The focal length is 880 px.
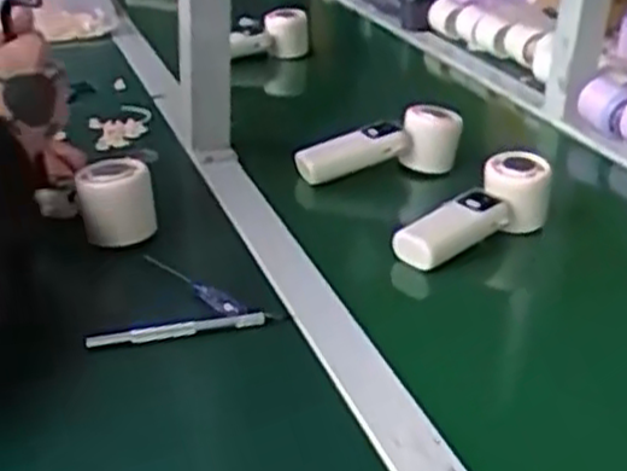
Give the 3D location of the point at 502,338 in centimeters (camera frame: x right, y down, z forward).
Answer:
(26.6, 14.6, 123.1)

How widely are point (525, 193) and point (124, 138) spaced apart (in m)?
0.410

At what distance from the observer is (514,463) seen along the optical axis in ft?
4.283

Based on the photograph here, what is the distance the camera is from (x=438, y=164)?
887 millimetres

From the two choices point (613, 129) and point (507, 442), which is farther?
point (507, 442)

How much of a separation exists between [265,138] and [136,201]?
22.3cm

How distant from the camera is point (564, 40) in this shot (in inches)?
39.68

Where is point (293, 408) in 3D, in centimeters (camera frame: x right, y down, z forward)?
(-1.4, 12.4, 63.3)

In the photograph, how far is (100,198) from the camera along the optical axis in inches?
27.59

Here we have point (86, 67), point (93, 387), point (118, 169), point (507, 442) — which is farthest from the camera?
point (507, 442)

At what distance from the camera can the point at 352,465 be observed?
65.3 cm

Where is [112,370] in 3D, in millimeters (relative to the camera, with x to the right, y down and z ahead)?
(-132, 89, 590)

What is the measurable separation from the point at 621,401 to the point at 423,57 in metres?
0.621

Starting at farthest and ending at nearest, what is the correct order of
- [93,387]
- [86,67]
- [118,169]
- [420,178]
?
[86,67]
[420,178]
[118,169]
[93,387]

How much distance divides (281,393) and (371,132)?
314 mm

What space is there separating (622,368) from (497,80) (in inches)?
18.07

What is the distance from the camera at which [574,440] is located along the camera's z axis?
1289 millimetres

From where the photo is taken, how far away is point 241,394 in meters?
0.618

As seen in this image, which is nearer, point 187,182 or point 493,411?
point 187,182

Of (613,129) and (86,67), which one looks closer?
(613,129)

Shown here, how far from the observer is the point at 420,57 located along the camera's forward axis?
144.5 cm

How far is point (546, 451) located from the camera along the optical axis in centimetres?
129.8

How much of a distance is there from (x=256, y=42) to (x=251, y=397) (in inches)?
28.72
